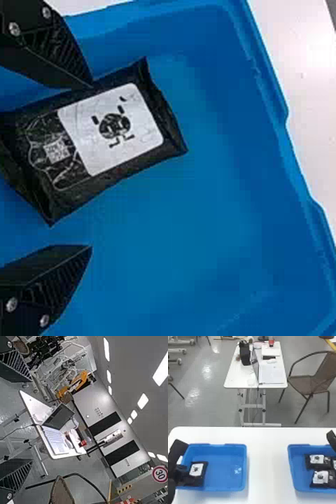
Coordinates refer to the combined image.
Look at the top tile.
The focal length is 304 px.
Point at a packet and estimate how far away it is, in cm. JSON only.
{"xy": [77, 140], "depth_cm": 22.7}
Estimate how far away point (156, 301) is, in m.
0.273
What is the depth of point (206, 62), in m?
0.282
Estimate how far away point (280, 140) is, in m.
0.259
